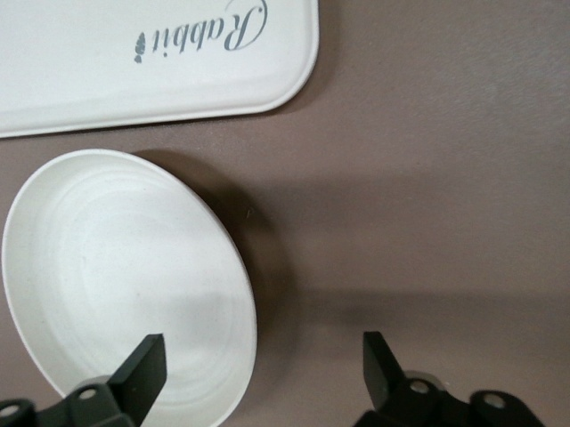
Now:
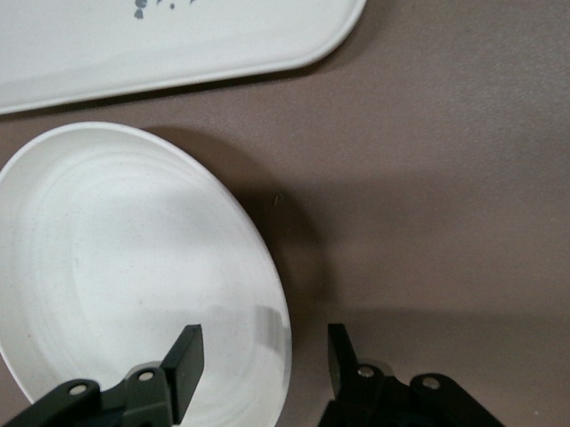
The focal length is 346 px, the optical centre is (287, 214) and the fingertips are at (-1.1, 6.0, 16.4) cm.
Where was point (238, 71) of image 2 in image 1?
[217, 112]
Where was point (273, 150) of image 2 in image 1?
[246, 172]
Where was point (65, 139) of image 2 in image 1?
[75, 160]
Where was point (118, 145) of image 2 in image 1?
[119, 165]
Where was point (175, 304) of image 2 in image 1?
[166, 294]
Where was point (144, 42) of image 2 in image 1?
[143, 82]
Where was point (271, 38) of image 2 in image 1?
[244, 85]
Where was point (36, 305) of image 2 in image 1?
[50, 295]
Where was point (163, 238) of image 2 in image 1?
[156, 241]
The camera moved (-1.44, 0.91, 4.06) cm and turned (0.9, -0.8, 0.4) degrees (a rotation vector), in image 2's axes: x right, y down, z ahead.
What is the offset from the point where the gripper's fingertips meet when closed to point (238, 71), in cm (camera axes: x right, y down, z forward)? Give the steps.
Match in image 1: (217, 112)
Lens distortion: small
Without the rotation = (217, 112) rotated by (-0.9, 0.8, -0.4) degrees = (222, 119)
Disparity in y = 119 - 71 = 48 px
Pixels from centre = 119 - 214 = -95 px
Depth = (focal length × move down - pixels from centre × move ahead) / disparity = (346 × 0.91 - (-95) × 4.06) / 48 = (314.86 - (-385.7)) / 48 = 700.56 / 48 = 14.6 cm
Right of the camera = (x - centre x) × depth / focal length = (238 - 287) × 14.6 / 346 = -2.1 cm
Down from the camera = (y - centre y) × depth / focal length = (71 - 214) × 14.6 / 346 = -6.0 cm
Offset = (right, down, depth) - fingertips = (-2.1, -6.0, 14.6) - (-1.1, 6.0, 16.4) = (-1.0, -12.0, -1.8) cm
Is that point where the fingertips would close? no
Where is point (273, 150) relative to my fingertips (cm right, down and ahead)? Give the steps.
Match in image 1: (246, 172)
Lens distortion: small
Without the rotation = (246, 172) rotated by (-0.9, 0.8, -0.4) degrees = (251, 178)
Disparity in y = 178 - 150 = 28 px
Pixels from centre = 178 - 214 = -36 px
Depth = (focal length × move down - pixels from centre × move ahead) / disparity = (346 × 0.91 - (-36) × 4.06) / 28 = (314.86 - (-146.16)) / 28 = 461.02 / 28 = 16.5 cm
Right of the camera = (x - centre x) × depth / focal length = (273 - 287) × 16.5 / 346 = -0.7 cm
Down from the camera = (y - centre y) × depth / focal length = (150 - 214) × 16.5 / 346 = -3.1 cm
Offset = (right, down, depth) - fingertips = (-0.7, -3.1, 16.5) - (-1.1, 6.0, 16.4) = (0.4, -9.1, 0.1) cm
Is that point where the fingertips would close? no
